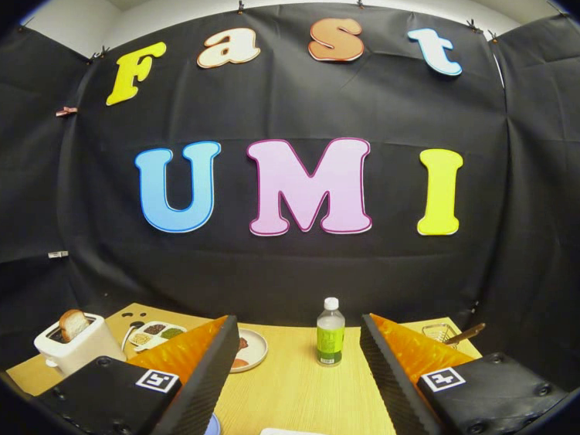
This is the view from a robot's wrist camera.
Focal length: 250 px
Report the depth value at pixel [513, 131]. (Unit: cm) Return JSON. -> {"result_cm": 61.0}
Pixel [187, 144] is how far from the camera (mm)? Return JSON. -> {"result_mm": 747}
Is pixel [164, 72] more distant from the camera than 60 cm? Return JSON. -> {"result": true}
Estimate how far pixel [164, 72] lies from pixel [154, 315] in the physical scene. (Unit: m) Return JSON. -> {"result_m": 1.036}
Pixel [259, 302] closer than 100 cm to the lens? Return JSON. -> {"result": true}
